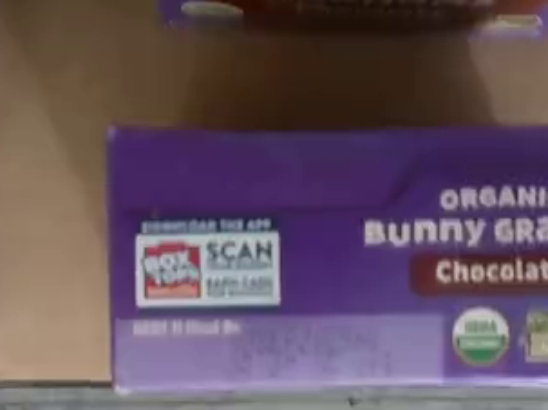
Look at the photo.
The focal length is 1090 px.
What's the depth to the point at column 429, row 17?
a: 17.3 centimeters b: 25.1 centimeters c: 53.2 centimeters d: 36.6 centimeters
d
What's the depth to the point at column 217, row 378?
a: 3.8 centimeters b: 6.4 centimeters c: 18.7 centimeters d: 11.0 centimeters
c
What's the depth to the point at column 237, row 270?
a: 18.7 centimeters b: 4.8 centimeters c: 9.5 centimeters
a
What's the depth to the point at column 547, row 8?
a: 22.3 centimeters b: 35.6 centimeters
b
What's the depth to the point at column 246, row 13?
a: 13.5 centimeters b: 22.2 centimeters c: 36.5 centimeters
c
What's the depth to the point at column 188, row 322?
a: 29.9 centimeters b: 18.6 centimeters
b
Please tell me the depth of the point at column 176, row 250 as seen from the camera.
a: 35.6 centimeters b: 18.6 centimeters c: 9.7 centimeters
b
